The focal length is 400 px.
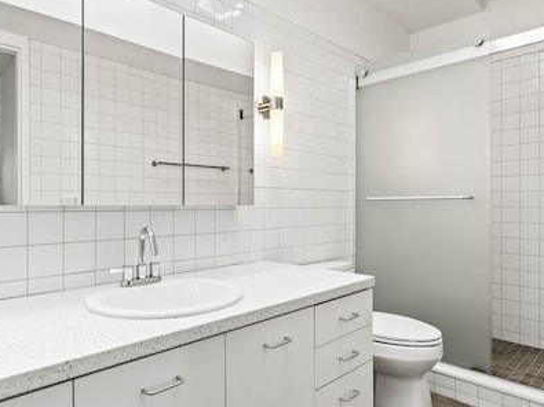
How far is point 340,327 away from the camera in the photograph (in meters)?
1.46

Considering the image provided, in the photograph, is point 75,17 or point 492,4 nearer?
point 75,17

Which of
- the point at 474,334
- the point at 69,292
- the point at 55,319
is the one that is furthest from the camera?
the point at 474,334

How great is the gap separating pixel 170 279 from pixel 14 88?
83cm

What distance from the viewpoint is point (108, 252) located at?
1.45 meters

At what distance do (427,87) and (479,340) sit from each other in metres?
1.48

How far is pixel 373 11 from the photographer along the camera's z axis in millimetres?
2954

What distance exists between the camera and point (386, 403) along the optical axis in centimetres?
192

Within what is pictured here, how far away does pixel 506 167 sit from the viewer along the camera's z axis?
3.01m

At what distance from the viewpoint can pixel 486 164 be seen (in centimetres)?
220

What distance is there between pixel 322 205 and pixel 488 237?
918mm

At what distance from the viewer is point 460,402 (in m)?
2.18

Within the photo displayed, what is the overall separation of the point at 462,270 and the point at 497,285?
3.26ft

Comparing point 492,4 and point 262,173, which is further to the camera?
point 492,4

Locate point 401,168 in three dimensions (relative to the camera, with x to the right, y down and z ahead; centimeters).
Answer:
(81, -22, 256)

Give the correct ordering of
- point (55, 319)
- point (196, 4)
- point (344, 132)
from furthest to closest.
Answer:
point (344, 132) > point (196, 4) > point (55, 319)

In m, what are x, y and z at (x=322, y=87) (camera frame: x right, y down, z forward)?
(0.31, -0.72, 2.52)

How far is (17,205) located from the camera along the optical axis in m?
1.20

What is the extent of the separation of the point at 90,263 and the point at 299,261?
1233mm

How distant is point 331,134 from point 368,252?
83 cm

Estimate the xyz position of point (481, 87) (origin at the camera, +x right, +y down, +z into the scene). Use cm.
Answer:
(113, -63, 224)

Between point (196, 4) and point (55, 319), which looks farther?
point (196, 4)

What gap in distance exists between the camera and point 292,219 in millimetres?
2273
